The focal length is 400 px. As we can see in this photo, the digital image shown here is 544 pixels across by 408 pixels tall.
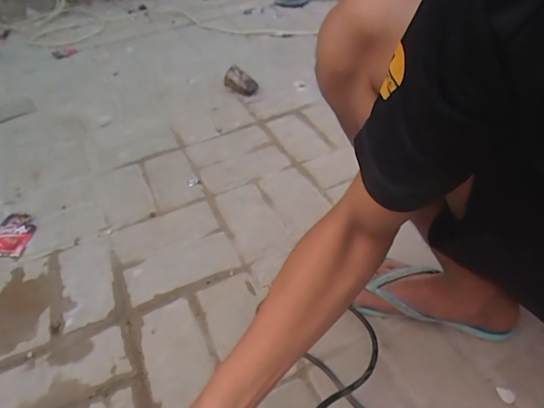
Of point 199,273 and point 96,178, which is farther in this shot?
point 96,178

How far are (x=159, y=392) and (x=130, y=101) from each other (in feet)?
2.821

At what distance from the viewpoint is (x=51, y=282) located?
708mm

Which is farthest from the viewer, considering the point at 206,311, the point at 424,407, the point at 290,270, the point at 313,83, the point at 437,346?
the point at 313,83

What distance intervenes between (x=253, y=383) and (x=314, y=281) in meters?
0.107

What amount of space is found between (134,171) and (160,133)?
0.439ft

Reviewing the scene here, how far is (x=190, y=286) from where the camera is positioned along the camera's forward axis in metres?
0.683

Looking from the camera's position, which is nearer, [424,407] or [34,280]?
[424,407]

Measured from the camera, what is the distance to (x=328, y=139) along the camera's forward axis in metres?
0.939

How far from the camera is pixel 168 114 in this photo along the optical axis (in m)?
1.076

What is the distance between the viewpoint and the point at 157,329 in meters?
0.628

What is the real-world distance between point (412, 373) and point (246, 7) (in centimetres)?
133.0

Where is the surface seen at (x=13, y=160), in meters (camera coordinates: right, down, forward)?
(-0.603, -0.103, 0.945)

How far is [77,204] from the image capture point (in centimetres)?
85.2

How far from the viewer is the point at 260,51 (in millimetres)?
1233

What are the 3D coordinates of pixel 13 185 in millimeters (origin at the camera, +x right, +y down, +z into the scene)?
(-575, -42, 900)

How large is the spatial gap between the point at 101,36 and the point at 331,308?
4.628 feet

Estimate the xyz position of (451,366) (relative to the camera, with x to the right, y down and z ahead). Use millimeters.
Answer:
(245, 223, 554)

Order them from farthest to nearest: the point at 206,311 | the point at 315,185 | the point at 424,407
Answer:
the point at 315,185 > the point at 206,311 > the point at 424,407

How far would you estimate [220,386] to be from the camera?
1.172 ft

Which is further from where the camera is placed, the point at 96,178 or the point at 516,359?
the point at 96,178

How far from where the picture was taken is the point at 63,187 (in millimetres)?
893

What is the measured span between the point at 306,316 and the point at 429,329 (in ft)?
1.003
